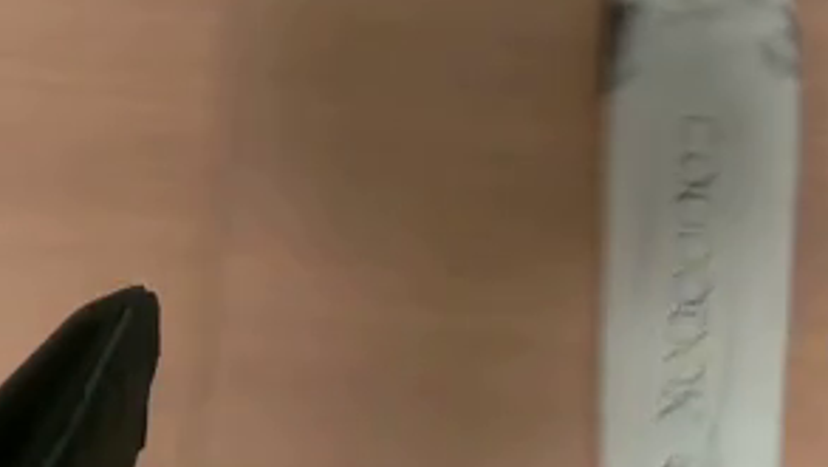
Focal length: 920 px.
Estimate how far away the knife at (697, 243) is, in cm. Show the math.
Actual size ≈ 4.7 cm
Edge pixels: (607, 243), (796, 245)
Apparent size = sqrt((796 - 607)^2 + (245 - 243)^2) = 189 px
Depth = focal length * actual size / apparent size = 920 * 4.7 / 189 = 22.9 cm
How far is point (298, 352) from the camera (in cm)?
22.9
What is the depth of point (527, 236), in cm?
22.5
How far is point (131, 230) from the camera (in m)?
0.237
